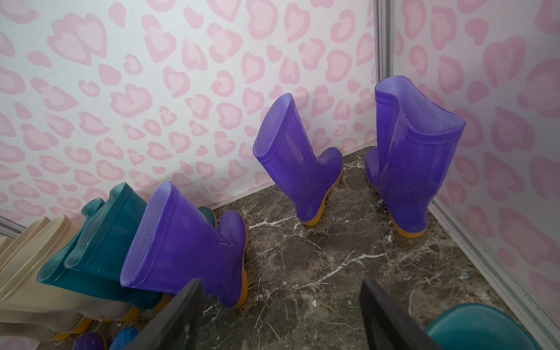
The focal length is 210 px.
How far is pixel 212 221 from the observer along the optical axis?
626 millimetres

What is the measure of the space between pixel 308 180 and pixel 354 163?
22.1cm

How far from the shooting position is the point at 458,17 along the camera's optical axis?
12.21 inches

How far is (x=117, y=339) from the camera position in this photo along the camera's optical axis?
47.4 centimetres

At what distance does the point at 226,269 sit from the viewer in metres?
0.42

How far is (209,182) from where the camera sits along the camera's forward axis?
0.68 metres

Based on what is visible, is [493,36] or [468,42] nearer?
[493,36]

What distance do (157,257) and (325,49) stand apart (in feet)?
1.68

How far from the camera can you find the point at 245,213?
0.64 meters

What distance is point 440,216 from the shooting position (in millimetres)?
439

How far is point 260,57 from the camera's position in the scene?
47.4cm

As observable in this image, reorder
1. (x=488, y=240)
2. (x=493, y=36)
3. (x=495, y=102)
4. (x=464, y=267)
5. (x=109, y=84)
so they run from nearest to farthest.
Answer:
(x=493, y=36), (x=495, y=102), (x=464, y=267), (x=488, y=240), (x=109, y=84)

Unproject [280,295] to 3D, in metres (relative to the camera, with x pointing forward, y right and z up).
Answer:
(0.449, 0.000, -0.245)

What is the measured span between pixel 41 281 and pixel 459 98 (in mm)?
754

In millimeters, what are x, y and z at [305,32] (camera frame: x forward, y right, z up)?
(454, 58, 297)

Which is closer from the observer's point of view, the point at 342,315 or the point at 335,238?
the point at 342,315

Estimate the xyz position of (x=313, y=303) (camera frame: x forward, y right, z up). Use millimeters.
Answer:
(418, 68, -242)

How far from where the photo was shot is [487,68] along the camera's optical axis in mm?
296

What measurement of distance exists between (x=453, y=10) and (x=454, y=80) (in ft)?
0.33

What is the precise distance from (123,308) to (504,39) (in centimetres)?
86.2

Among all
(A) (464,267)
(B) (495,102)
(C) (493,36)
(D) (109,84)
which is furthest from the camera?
(D) (109,84)

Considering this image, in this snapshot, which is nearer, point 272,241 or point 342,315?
point 342,315

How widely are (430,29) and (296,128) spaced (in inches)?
11.37
